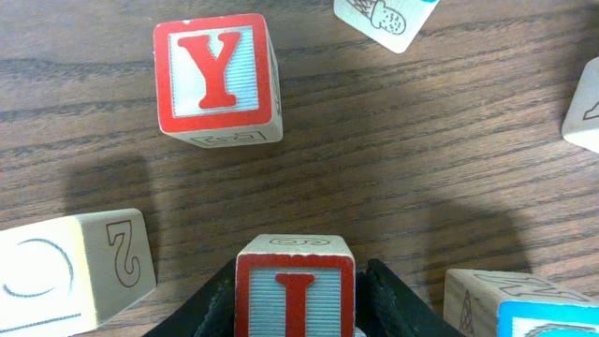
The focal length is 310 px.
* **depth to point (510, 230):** 0.103 m.
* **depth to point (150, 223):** 0.107 m.
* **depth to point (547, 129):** 0.105 m.
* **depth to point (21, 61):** 0.113 m.
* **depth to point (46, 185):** 0.109 m.
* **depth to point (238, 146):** 0.108 m.
